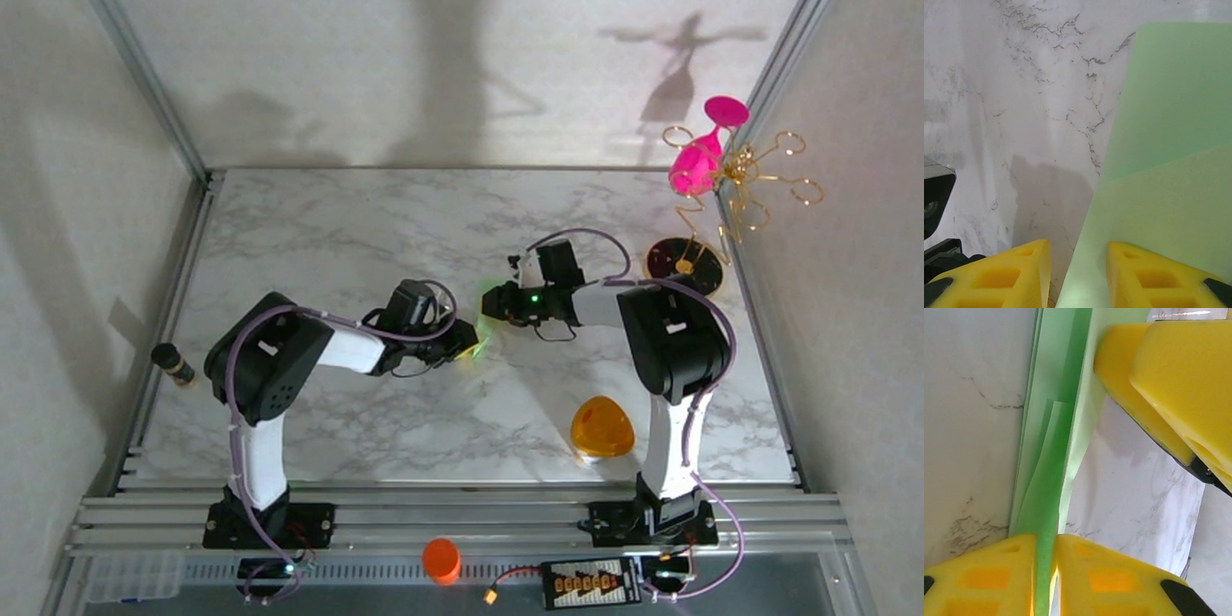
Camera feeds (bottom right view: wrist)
the pale green paper seen at (1056, 430) ahead of fingertips along the gripper's pointing direction (cm) = 1.7
Image up/down needed from the tool axis for the pale green paper seen at (1056, 430) = up
